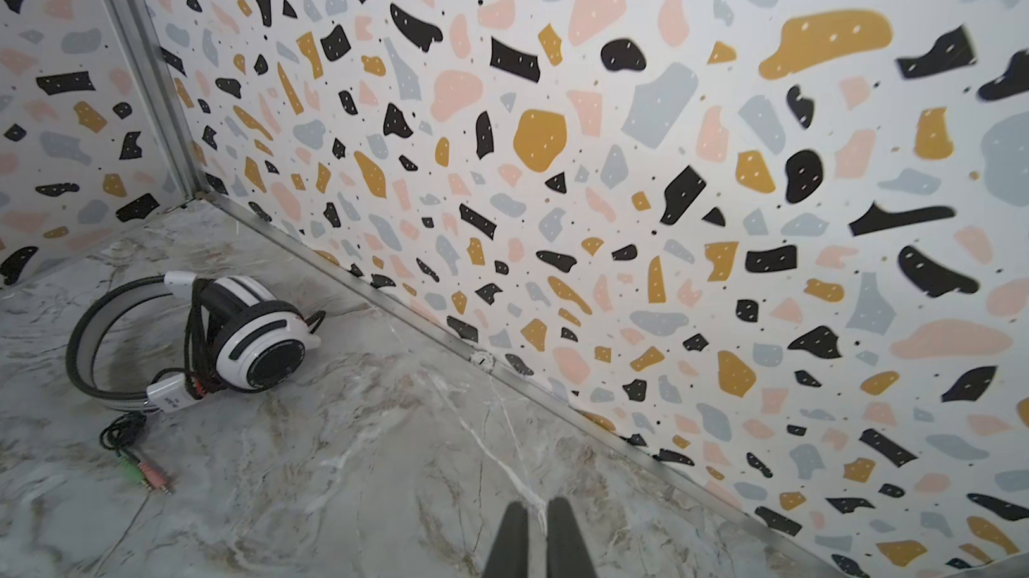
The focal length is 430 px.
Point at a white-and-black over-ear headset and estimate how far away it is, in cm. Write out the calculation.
Position in the image: (246, 349)
Opposite edges: (195, 275), (195, 401)
Apparent span = 401 - 275 = 126 px
Real span ≈ 14.4 cm
Distance = focal length · real span / apparent span = 430 · 14.4 / 126 = 49.1 cm
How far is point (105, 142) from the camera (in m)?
0.61
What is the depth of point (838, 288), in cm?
38.0
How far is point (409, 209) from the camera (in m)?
0.56
